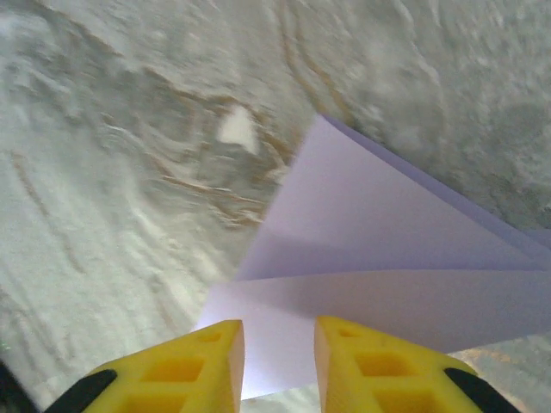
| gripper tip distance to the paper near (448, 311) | 4.9 cm |
